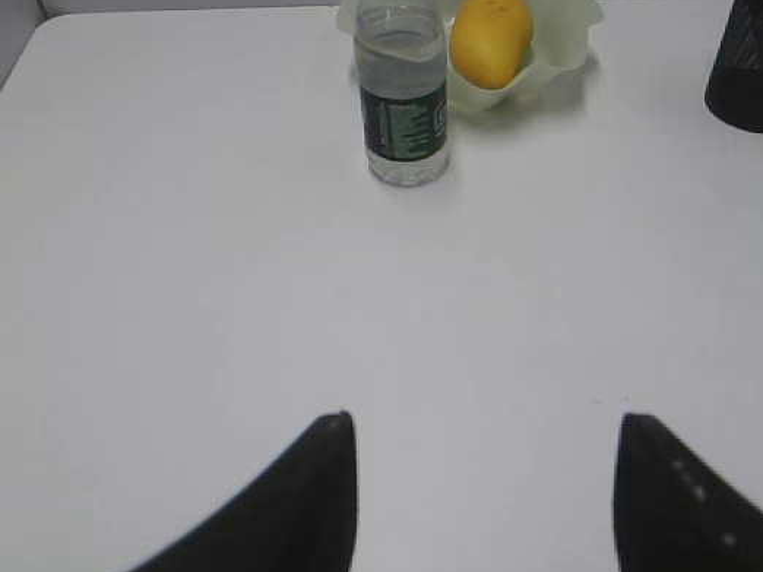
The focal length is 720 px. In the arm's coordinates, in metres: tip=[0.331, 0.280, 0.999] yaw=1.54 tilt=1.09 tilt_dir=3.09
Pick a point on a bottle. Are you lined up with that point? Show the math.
Bottle: pixel (402, 94)
Going straight down, the gripper lands: below the image
Offset right in the image ≈ -0.038 m
Offset up in the image ≈ 0.329 m
Image right, in the arm's axes = (cos(yaw), sin(yaw)) = (cos(1.54), sin(1.54)) = (0.031, 1.000)
Image up, in the arm's axes = (-sin(yaw), cos(yaw)) = (-1.000, 0.031)
Move = offset right × image right + offset up × image up = -0.038 × (0.031, 1.000) + 0.329 × (-1.000, 0.031) = (-0.330, -0.028) m
Target = tip + move = (0.331, 0.280) + (-0.330, -0.028) = (0.001, 0.252) m
Distance to move = √((-0.330)² + (-0.028)²) = 0.331 m
Lined up (within 0.02 m)? 0.331 ≥ 0.02, so no
